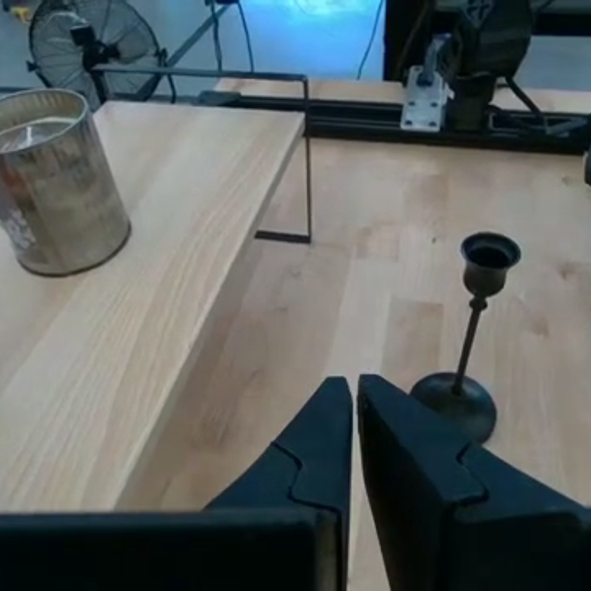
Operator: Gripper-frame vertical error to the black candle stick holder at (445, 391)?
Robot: down: 0.153 metres
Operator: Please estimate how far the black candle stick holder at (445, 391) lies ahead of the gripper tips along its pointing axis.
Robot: 0.270 metres
